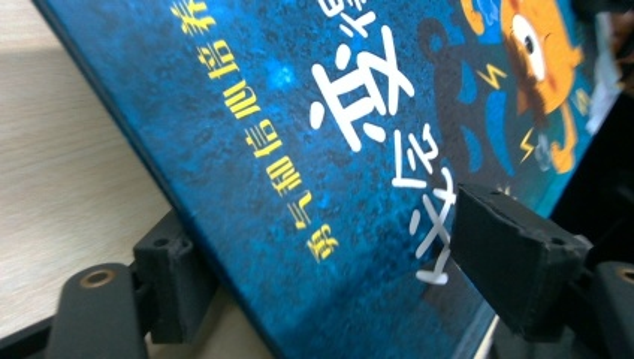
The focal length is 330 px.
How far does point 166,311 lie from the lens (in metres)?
0.064

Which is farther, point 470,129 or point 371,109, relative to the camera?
point 470,129

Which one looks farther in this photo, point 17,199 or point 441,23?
point 441,23

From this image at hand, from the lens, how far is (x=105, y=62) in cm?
5.6

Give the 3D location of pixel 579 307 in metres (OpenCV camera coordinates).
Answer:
(0.050, 0.025, 0.062)

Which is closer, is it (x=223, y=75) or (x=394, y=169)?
(x=223, y=75)

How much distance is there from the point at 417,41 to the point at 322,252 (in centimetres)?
7.2

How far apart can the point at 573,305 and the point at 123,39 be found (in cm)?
9.9

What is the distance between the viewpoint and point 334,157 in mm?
80

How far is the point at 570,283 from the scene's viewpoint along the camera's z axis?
0.064 metres

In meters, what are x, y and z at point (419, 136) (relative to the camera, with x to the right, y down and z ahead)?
(0.030, -0.013, 0.097)

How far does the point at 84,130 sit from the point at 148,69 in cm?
6.3

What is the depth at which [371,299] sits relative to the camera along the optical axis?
8.2cm

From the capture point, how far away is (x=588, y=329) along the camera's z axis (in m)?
0.060

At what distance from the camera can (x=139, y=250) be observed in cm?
6.2

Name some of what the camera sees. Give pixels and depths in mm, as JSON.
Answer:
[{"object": "book", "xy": [337, 135], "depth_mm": 81}]

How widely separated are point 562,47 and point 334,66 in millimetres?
189

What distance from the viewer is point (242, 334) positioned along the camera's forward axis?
0.288 ft
